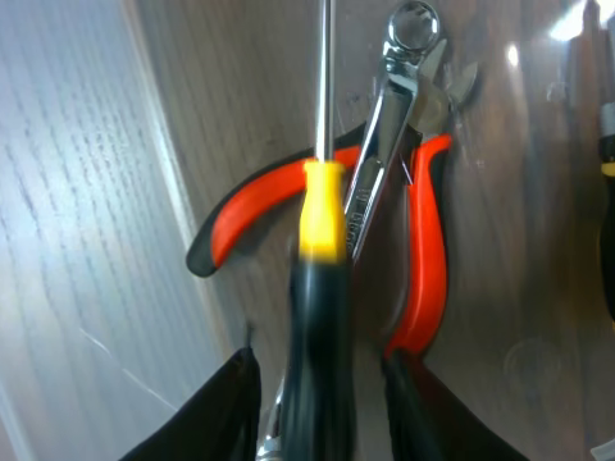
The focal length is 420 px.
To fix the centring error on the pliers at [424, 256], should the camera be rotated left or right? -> right
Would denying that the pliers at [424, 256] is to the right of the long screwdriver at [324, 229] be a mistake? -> yes
